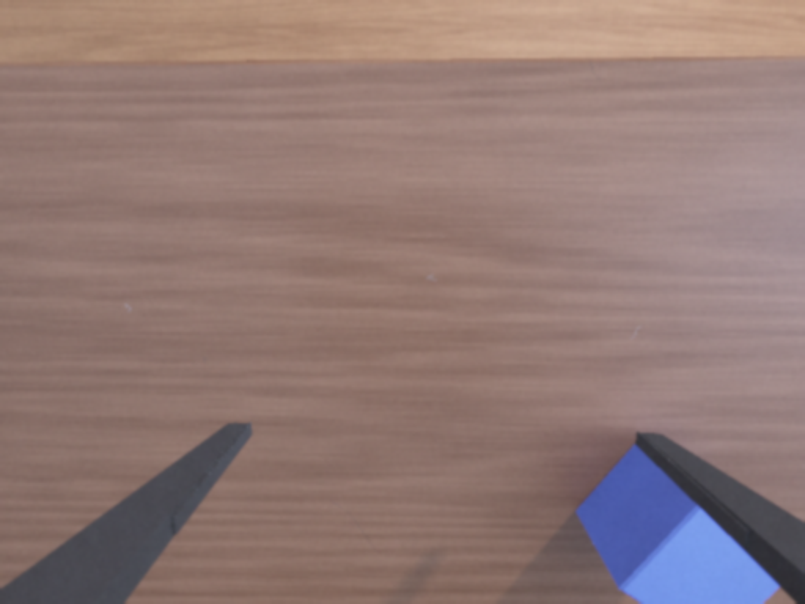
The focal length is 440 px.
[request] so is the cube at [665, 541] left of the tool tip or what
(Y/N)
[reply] N
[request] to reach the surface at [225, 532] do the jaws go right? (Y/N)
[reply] N
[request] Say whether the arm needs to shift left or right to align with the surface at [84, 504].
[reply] Left
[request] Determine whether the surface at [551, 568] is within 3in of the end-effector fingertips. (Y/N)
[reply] N
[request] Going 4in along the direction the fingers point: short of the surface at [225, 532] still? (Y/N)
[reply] N
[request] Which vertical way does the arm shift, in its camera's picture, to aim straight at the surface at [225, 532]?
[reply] Down
